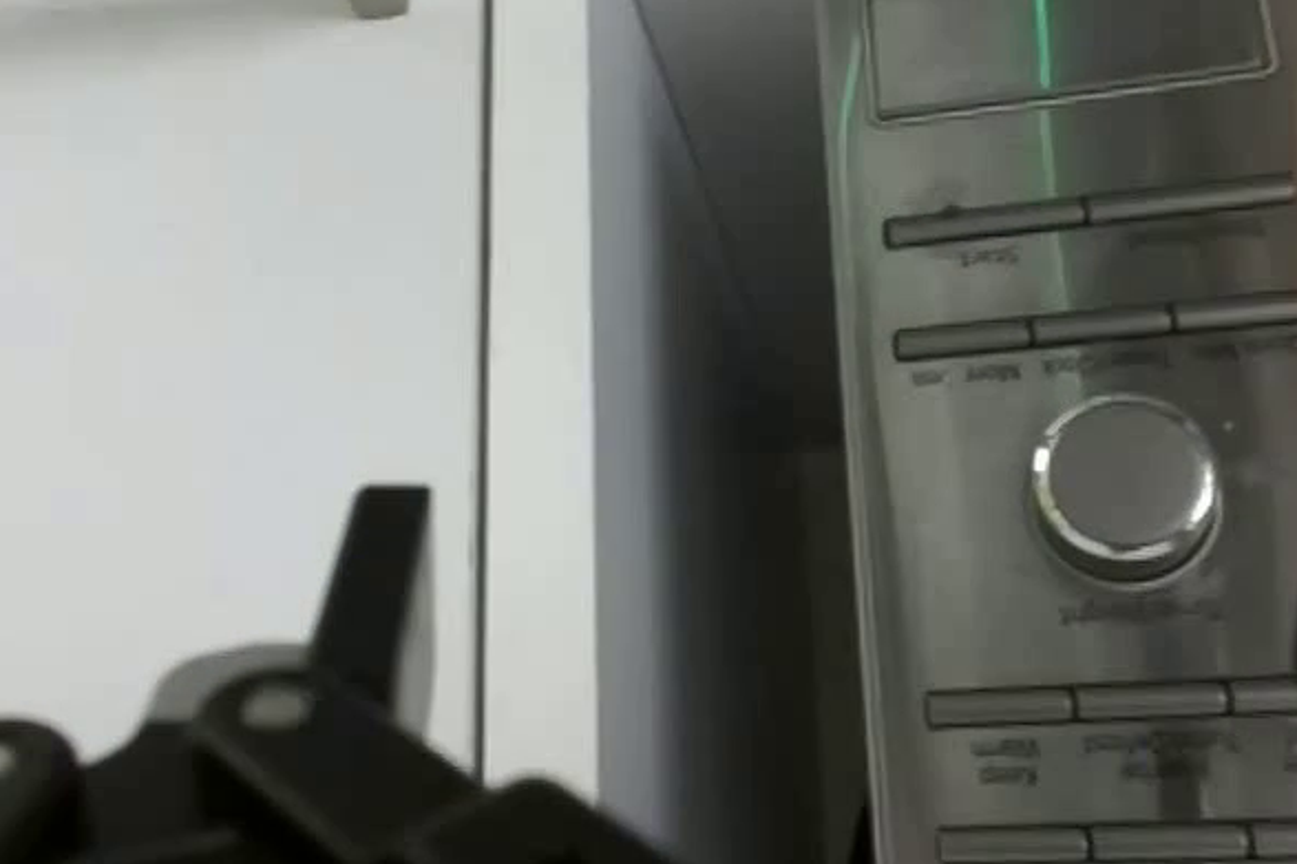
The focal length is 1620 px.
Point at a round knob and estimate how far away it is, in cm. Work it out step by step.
Location: (1121, 471)
Edges: (1028, 489), (1218, 489)
Apparent span = 1218 - 1028 = 190 px
Real span ≈ 2.8 cm
Distance = focal length × real span / apparent span = 1620 × 2.8 / 190 = 23.9 cm
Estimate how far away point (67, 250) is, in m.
0.32
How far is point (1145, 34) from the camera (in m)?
0.29
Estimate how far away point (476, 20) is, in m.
0.32
